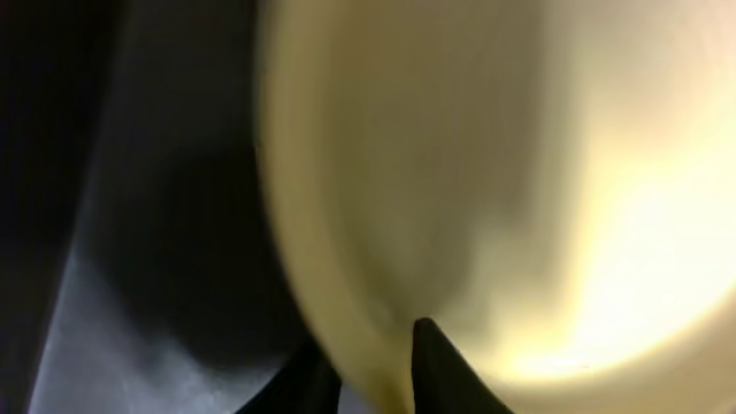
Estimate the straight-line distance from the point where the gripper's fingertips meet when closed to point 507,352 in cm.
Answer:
4.2

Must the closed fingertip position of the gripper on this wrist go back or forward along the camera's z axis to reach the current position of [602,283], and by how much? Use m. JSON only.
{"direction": "forward", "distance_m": 0.018}

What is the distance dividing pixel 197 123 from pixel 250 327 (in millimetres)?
48

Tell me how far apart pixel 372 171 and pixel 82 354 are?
0.075 m

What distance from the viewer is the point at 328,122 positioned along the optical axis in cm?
8.1

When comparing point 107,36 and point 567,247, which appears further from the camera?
point 567,247

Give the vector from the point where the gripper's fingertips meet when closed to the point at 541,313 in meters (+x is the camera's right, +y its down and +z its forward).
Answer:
(0.050, -0.003, 0.013)

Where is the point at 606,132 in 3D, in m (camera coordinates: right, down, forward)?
(0.062, -0.020, 0.097)

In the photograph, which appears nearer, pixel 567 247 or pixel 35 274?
pixel 35 274

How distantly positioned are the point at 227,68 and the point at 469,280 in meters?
0.076

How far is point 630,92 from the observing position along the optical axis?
0.309ft

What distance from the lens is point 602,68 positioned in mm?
91

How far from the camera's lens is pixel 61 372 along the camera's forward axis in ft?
0.262

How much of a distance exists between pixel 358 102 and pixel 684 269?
0.388 ft

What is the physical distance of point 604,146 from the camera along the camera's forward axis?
0.098 metres

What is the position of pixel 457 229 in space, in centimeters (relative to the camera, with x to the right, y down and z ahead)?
(2.2, 0.6, 9.5)

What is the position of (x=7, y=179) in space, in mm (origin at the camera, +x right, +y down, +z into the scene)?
(-68, -5, 69)

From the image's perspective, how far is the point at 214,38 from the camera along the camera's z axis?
0.074 metres

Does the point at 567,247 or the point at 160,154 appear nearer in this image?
the point at 160,154

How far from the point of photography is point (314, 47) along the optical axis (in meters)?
0.076

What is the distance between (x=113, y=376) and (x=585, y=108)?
0.130 meters

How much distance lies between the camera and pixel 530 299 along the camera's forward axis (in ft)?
0.346

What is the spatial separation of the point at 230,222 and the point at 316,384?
0.039 metres

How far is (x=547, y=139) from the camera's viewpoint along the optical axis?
0.095 m

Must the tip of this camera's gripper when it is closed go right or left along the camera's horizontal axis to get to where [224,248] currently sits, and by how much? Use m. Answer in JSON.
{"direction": "left", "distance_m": 0.032}
